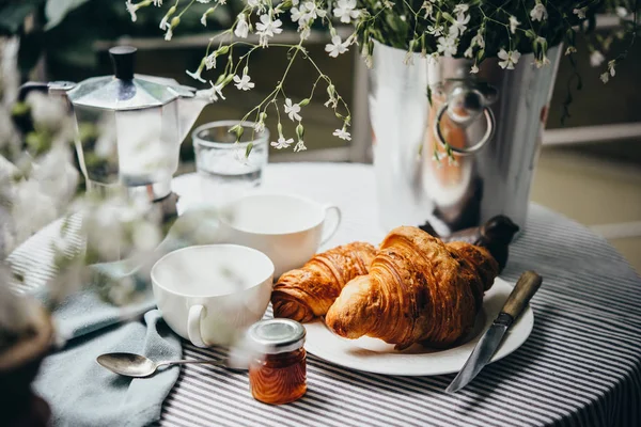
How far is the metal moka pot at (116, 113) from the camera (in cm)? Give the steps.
Opposite edges: (22, 85), (179, 152)
Physical size across the view ≈ 23.1 cm
Apparent size = √((179 − 22)² + (152 − 85)²) = 171 px
Focal length ≈ 700 px
Depth = focal length × physical size / apparent size = 700 × 23.1 / 171 = 94.6 cm
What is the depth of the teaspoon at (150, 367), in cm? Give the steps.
Opposite edges: (96, 358), (230, 366)
Physical size across the view ≈ 14.6 cm
Apparent size = √((230 − 96)² + (366 − 358)²) = 134 px
Depth = focal length × physical size / apparent size = 700 × 14.6 / 134 = 76.3 cm
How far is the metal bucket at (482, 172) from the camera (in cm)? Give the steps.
Opposite edges: (368, 102), (550, 102)
Physical size across the view ≈ 27.4 cm
Apparent size = 550 − 368 = 182 px
Depth = focal length × physical size / apparent size = 700 × 27.4 / 182 = 105.4 cm
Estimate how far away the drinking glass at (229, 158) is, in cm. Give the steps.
Opposite edges: (224, 120), (224, 200)
Physical size across the view ≈ 13.2 cm
Apparent size = 200 − 120 = 80 px
Depth = focal length × physical size / apparent size = 700 × 13.2 / 80 = 115.5 cm
